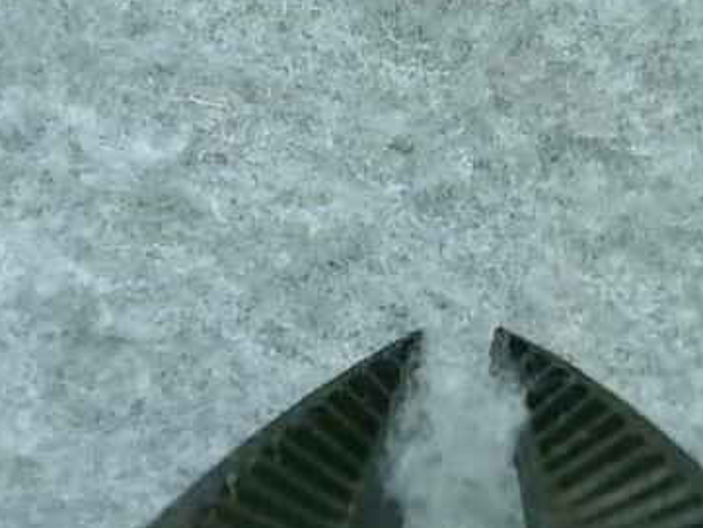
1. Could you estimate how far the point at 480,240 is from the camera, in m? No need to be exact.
0.13 metres
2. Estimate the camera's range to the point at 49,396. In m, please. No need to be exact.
0.14 metres
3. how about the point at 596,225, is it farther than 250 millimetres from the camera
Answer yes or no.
No
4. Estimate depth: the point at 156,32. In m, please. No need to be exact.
0.14 metres
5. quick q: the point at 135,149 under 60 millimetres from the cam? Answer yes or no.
No
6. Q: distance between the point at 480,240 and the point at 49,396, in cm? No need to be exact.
7 centimetres
